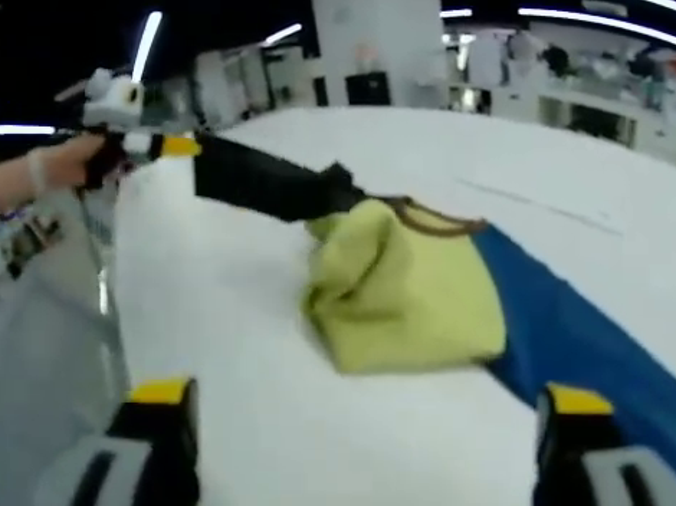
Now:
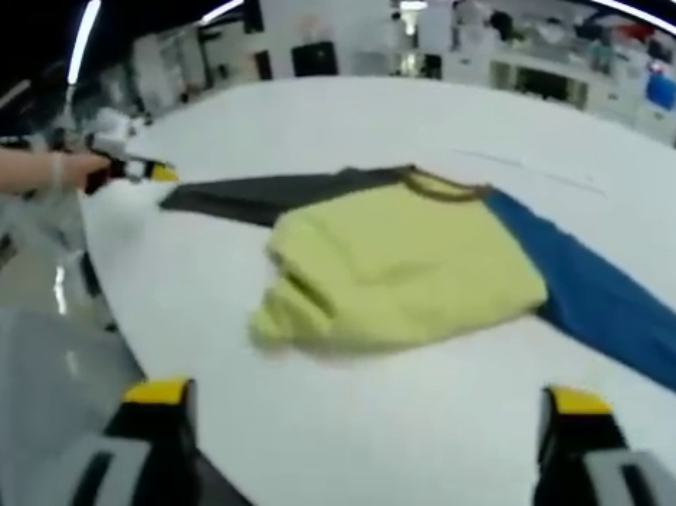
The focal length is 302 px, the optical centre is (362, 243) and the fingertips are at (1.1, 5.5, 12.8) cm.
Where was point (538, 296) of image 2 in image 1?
[503, 345]
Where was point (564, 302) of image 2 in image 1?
[528, 357]
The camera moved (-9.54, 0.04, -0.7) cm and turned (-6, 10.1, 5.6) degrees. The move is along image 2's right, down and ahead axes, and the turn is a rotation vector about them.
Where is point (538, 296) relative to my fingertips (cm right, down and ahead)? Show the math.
In image 1: (503, 345)
Lens distortion: too large to triangulate
Depth ~ 25.2 cm
Right of the camera ~ 16.9 cm
Down from the camera ~ 5.1 cm
From the fingertips = (right, down, depth) - fingertips = (16.9, 5.1, 25.2) - (1.1, 5.5, 12.8) = (15.8, -0.4, 12.4) cm
Is that point where the fingertips would close? no
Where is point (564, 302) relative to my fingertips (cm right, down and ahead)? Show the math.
In image 1: (528, 357)
Lens distortion: too large to triangulate
Depth ~ 24.6 cm
Right of the camera ~ 19.9 cm
Down from the camera ~ 5.8 cm
From the fingertips = (right, down, depth) - fingertips = (19.9, 5.8, 24.6) - (1.1, 5.5, 12.8) = (18.8, 0.3, 11.8) cm
Is that point where the fingertips would close? no
